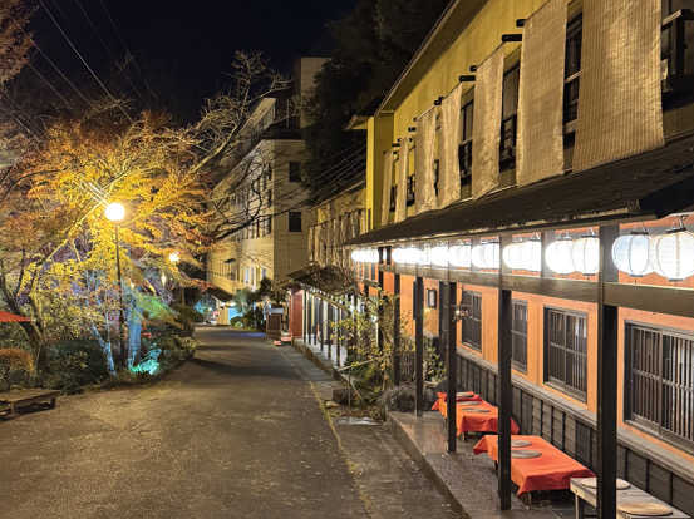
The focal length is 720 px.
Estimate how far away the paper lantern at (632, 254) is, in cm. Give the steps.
Edges: (632, 232), (632, 276)
Real size ≈ 33.9 cm
Apparent size = 276 − 232 = 44 px
Depth = focal length × real size ÷ apparent size = 720 × 33.9 ÷ 44 = 554.7 cm
